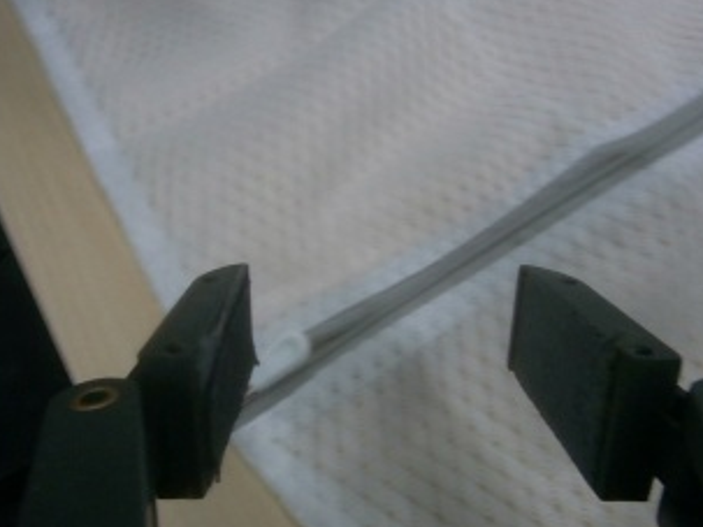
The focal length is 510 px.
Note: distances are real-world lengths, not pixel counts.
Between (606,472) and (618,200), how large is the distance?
0.373ft

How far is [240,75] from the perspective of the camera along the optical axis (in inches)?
7.66

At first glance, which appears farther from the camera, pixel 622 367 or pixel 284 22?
pixel 284 22

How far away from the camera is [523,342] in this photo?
0.100 meters

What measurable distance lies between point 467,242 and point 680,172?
76mm

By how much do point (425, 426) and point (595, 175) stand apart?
0.099 metres

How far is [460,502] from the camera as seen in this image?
5.10 inches

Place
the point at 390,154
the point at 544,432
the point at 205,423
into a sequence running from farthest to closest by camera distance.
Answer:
the point at 390,154 → the point at 544,432 → the point at 205,423

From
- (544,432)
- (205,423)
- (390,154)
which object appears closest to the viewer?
(205,423)

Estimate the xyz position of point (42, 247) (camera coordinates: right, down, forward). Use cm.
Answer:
(-10.5, -0.6, 16.8)

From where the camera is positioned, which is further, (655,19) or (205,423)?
(655,19)

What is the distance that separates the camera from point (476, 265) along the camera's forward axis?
156 millimetres

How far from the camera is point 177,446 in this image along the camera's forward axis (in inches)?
2.66

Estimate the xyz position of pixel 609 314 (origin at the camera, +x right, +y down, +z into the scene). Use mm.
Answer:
(40, 8, 80)

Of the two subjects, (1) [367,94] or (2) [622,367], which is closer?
(2) [622,367]

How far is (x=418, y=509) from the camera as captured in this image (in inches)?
5.08

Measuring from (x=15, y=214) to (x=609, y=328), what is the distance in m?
0.187

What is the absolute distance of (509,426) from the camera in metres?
0.137

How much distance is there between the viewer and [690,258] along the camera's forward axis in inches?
6.12

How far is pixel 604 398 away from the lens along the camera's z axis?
72 millimetres

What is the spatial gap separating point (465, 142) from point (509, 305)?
2.36 inches

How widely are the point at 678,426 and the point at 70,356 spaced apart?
15.4cm

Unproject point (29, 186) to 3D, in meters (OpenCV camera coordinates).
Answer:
(-0.117, -0.028, 0.178)
